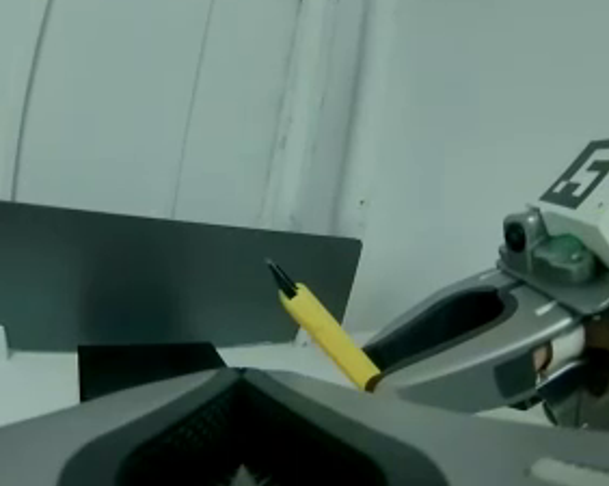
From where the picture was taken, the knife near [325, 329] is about 16.0 centimetres away.
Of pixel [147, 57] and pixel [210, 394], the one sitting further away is pixel [147, 57].
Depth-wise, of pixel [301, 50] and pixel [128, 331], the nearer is pixel [128, 331].
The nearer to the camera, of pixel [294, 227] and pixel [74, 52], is pixel [74, 52].
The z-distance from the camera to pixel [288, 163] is 65.2 centimetres.
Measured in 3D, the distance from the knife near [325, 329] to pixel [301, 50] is 64.3 centimetres.
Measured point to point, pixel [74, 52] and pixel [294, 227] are 55.0 centimetres apart.
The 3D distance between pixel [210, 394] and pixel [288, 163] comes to 59.8 centimetres.
